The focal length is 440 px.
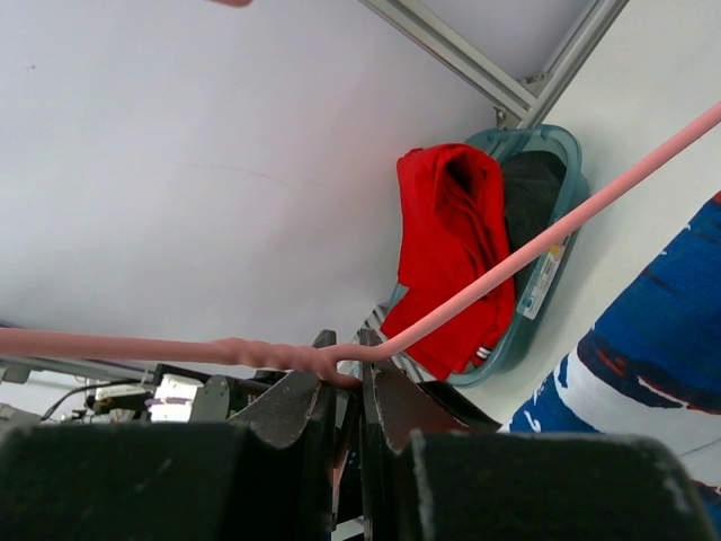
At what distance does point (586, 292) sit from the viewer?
54.6 centimetres

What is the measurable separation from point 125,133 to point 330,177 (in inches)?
11.85

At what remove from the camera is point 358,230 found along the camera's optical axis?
31.15 inches

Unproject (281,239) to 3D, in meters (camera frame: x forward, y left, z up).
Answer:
(0.756, 0.136, 0.059)

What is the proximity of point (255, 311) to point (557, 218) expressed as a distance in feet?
1.770

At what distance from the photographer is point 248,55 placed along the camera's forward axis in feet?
1.931

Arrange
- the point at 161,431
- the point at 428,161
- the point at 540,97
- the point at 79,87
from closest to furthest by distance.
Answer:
the point at 161,431, the point at 428,161, the point at 79,87, the point at 540,97

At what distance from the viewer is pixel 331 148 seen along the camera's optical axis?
0.695 m

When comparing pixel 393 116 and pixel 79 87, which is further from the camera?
pixel 393 116

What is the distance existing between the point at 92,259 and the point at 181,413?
0.322m

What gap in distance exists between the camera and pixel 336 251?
2.630 feet

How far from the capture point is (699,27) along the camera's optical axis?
53.4 centimetres

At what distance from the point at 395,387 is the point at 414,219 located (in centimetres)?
60.4

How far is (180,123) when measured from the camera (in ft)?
2.012

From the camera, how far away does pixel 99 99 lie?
1.870ft

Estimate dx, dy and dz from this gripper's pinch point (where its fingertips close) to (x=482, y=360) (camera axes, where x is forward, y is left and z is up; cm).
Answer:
(38.7, -15.2, -8.4)

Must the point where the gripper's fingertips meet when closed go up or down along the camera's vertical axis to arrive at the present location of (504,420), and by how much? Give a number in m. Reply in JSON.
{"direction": "down", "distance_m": 0.175}

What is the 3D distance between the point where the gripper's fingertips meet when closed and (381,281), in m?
0.724

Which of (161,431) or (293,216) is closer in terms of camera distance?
(161,431)

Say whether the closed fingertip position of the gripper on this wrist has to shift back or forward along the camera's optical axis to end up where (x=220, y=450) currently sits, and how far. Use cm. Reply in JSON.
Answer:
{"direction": "back", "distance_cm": 11.6}

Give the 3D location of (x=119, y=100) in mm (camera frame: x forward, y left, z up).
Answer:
(577, 318, 229)

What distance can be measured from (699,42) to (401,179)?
0.398m

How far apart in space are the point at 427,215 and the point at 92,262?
0.520m

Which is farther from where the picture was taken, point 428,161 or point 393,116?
point 393,116

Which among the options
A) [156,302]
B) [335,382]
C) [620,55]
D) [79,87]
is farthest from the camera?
[156,302]

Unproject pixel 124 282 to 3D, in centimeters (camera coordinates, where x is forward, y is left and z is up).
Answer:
(71.5, 38.5, -1.3)

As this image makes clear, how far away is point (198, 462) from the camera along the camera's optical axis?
1.26 inches
